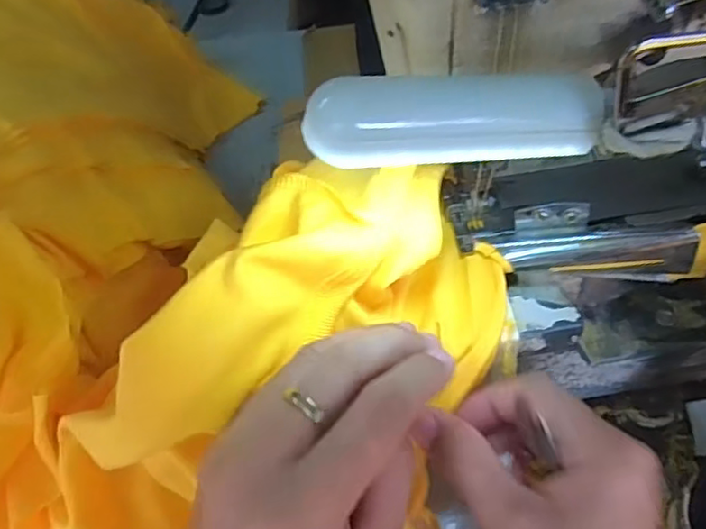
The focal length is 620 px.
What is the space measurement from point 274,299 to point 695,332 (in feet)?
0.71

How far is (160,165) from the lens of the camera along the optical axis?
388mm

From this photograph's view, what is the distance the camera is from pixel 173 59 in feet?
1.67

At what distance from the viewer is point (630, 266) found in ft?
0.91

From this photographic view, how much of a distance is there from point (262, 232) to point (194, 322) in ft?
0.16

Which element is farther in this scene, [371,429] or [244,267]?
[244,267]

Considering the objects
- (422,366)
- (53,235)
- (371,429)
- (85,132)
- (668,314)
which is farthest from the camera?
(85,132)

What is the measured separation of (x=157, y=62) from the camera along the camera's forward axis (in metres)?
0.49

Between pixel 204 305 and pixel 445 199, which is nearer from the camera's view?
pixel 204 305

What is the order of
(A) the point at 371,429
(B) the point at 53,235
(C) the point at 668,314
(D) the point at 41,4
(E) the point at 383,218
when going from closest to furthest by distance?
(A) the point at 371,429 → (E) the point at 383,218 → (C) the point at 668,314 → (B) the point at 53,235 → (D) the point at 41,4

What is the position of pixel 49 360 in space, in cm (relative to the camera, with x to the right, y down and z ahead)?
(-12.7, 4.0, 28.9)

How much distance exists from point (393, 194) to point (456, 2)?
94 millimetres

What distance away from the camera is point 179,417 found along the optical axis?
223mm

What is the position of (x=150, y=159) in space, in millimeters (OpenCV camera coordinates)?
(-117, -64, 386)

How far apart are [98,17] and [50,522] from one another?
385mm

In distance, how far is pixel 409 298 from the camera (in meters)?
0.28

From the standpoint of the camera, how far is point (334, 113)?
0.525 feet

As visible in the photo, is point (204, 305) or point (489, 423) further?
point (489, 423)

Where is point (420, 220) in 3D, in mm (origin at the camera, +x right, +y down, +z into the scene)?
(29, -18, 251)

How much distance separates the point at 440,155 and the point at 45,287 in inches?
7.49

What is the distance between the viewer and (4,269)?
0.871ft

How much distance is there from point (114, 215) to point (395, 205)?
0.18 meters

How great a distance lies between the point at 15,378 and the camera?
290 millimetres
